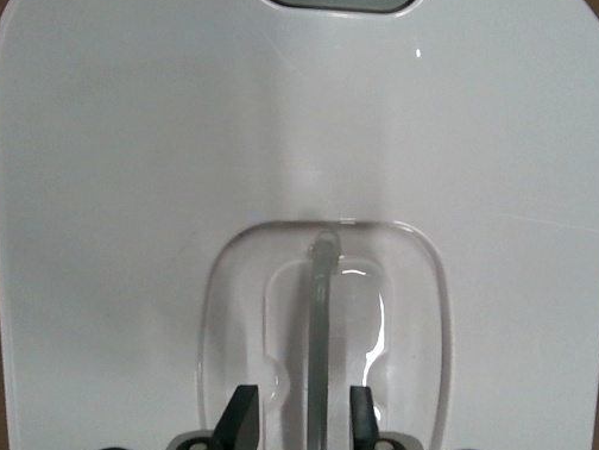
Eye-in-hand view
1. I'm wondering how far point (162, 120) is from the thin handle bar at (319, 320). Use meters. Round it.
0.09 m
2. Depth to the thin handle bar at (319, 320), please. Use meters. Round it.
0.17 m
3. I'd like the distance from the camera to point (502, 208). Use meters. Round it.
0.17 m
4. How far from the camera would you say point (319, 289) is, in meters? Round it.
0.17 m
